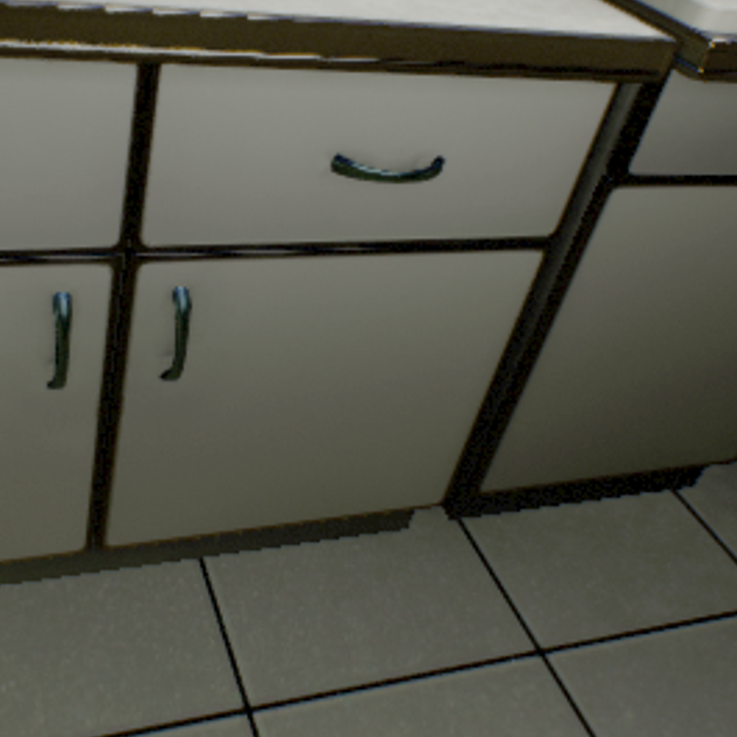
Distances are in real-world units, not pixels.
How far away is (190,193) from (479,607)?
36.6 inches

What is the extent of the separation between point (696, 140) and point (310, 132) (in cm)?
57

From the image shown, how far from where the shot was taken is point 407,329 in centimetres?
128

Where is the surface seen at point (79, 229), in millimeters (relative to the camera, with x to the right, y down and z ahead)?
(-328, -159, 954)

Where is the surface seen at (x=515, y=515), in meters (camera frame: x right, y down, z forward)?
(0.26, 0.26, 1.79)

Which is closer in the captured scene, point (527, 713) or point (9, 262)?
point (9, 262)

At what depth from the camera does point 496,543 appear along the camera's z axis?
1720 mm

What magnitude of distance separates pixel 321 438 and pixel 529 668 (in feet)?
1.68

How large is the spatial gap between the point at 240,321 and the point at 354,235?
18cm

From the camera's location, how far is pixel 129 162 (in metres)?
0.93

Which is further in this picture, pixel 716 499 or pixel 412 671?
pixel 716 499

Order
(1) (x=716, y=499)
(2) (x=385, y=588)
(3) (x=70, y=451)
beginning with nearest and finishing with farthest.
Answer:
(3) (x=70, y=451)
(2) (x=385, y=588)
(1) (x=716, y=499)

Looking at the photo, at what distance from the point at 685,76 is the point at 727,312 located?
55 centimetres

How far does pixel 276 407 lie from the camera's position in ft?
4.20

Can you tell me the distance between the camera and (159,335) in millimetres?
1107

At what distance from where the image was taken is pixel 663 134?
1.23 metres

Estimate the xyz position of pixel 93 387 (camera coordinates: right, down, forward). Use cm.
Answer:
(-36, 2, 112)

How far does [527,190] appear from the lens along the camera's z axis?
1.19 meters

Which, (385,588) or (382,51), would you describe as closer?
(382,51)

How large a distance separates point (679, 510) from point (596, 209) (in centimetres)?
86

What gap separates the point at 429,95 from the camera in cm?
103

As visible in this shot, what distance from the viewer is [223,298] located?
111 cm

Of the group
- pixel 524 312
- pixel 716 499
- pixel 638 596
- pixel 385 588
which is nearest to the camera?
pixel 524 312
